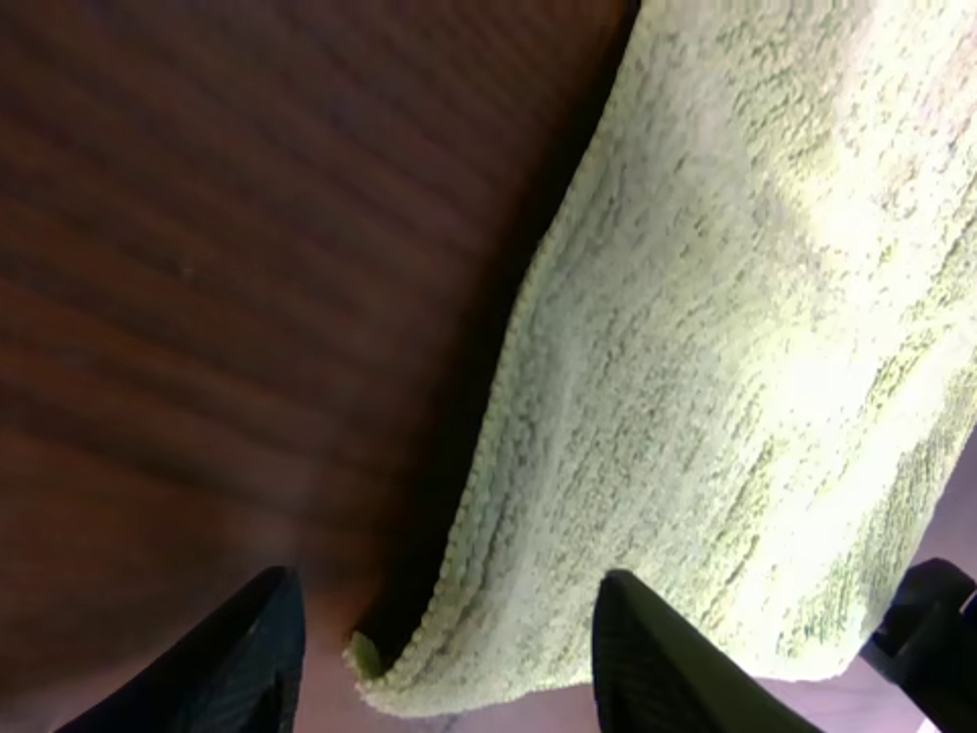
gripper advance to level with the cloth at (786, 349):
8 centimetres
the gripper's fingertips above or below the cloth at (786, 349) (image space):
Below
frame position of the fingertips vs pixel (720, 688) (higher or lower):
Higher
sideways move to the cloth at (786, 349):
Right: 9 centimetres
